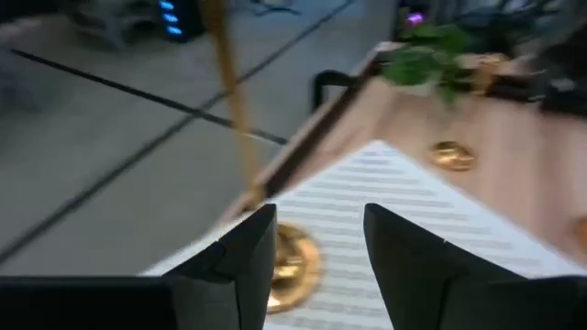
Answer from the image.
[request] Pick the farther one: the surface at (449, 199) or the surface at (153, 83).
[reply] the surface at (153, 83)
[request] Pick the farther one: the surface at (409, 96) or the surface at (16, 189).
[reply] the surface at (16, 189)
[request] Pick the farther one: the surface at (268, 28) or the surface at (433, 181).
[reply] the surface at (268, 28)
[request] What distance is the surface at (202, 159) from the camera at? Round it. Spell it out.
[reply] one hundred eighty-three centimetres
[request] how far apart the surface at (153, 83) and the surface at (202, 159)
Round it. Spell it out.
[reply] one hundred nineteen centimetres
